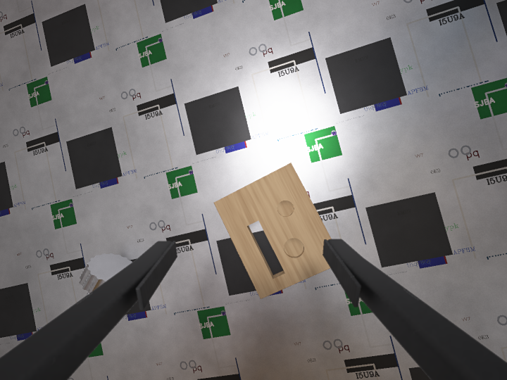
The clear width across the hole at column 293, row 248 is 2 cm.
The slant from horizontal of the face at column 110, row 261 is 90°.
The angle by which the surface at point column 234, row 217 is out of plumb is 90°.
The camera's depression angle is 82°.
